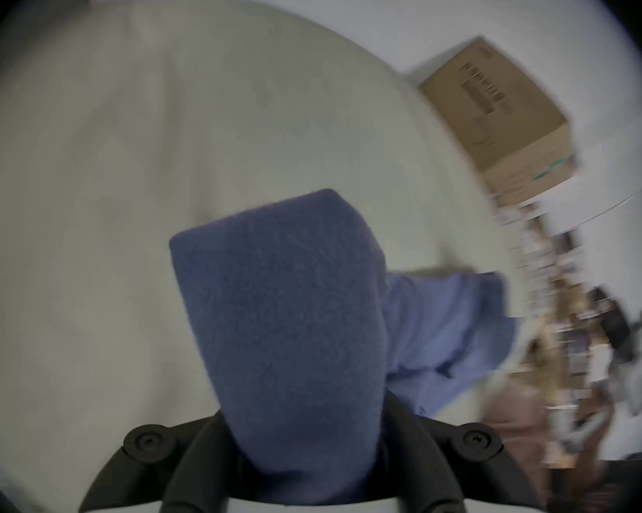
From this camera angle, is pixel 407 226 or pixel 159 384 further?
pixel 407 226

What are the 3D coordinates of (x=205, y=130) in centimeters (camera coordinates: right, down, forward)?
(-9.0, -10.0, 13.9)

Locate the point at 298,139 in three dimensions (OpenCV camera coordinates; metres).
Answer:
(-0.020, -0.111, 0.188)

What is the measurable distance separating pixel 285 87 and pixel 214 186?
6.99 inches

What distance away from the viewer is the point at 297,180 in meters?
0.171

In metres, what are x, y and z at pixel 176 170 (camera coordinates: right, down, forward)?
(-0.097, -0.059, 0.120)

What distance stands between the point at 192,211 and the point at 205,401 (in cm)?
11.4

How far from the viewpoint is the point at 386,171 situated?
253mm

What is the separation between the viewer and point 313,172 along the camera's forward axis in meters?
0.183

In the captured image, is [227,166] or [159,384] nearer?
[159,384]

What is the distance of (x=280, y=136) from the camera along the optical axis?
178mm

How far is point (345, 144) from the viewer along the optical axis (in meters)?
0.226

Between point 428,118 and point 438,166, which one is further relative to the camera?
point 428,118

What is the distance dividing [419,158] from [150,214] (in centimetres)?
39.4

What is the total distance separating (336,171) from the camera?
0.656ft

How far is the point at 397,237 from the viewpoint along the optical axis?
21.5 centimetres

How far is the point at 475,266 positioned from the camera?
318mm

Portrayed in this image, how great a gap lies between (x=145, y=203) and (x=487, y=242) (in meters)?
0.596

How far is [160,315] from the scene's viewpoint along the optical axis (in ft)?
0.310

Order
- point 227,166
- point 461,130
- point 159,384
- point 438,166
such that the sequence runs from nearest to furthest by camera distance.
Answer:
1. point 159,384
2. point 227,166
3. point 438,166
4. point 461,130

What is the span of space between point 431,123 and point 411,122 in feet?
0.802

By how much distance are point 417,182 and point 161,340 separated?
33.7 cm

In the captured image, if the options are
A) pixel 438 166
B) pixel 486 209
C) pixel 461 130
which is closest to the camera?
pixel 438 166
